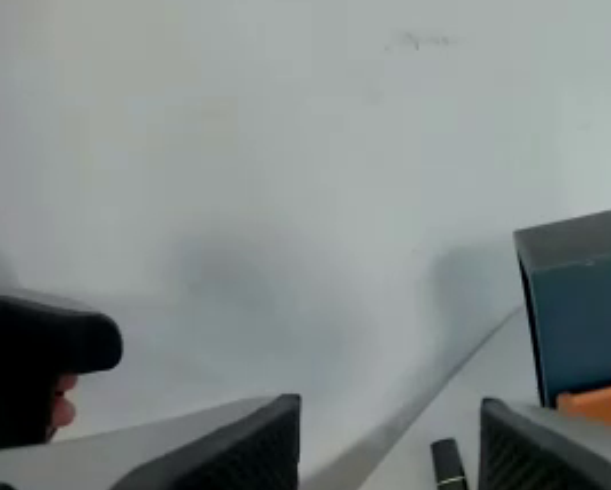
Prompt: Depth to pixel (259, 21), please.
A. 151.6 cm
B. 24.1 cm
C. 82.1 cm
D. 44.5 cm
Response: B.

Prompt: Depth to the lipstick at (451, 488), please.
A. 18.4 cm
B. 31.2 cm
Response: A.

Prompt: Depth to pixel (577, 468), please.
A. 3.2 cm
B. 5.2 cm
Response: B.

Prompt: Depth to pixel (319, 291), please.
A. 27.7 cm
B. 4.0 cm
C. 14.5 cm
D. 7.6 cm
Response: A.

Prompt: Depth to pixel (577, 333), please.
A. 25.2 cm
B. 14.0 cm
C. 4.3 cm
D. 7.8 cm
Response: B.

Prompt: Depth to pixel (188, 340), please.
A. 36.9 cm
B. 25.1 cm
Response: B.

